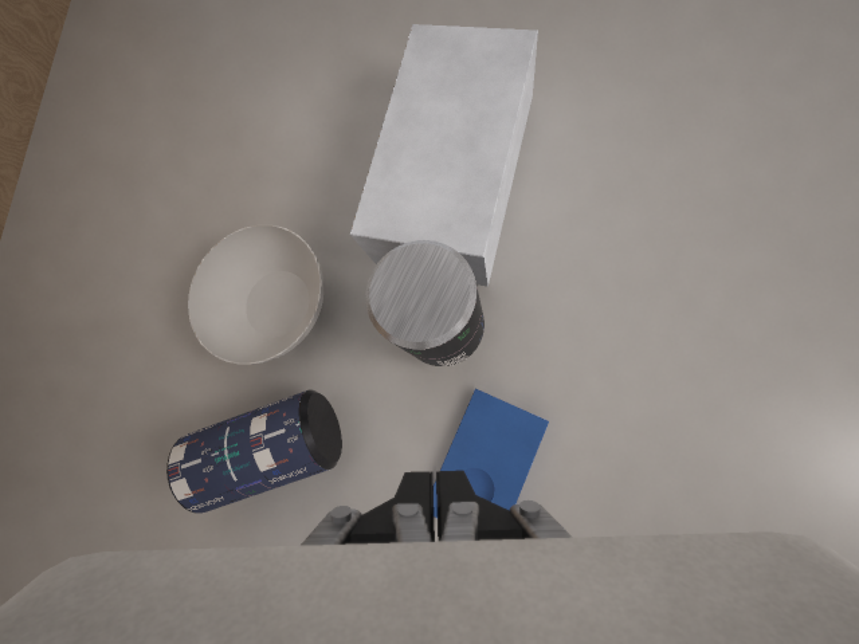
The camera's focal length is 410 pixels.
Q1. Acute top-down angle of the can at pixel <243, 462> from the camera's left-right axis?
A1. About 19 degrees

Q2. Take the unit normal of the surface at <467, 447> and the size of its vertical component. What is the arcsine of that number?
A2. About 90 degrees

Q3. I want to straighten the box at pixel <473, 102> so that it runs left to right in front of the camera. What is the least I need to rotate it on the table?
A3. About 76 degrees

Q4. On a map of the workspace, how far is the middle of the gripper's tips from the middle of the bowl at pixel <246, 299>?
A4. About 9 inches

